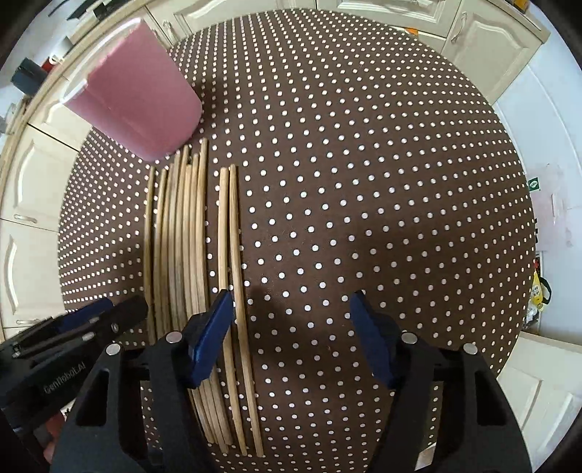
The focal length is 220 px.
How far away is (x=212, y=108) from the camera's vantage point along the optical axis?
14.7cm

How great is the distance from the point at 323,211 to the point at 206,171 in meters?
0.08

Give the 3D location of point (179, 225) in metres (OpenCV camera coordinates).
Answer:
(-0.072, -0.008, 0.132)

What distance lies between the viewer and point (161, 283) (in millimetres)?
130

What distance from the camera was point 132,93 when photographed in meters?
0.09

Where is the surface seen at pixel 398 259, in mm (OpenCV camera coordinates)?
(60, 12, 115)

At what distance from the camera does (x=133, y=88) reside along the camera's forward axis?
8.3cm

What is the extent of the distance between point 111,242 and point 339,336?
0.612 feet

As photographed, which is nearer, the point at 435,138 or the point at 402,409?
the point at 402,409

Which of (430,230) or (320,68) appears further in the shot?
(320,68)

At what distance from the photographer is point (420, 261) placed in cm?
11.3

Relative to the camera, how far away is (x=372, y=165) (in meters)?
0.12

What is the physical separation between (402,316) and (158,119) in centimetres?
19.7

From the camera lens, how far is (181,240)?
0.13 m

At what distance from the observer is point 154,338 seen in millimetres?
125

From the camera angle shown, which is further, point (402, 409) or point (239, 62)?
point (239, 62)

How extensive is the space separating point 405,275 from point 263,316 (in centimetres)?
8.3
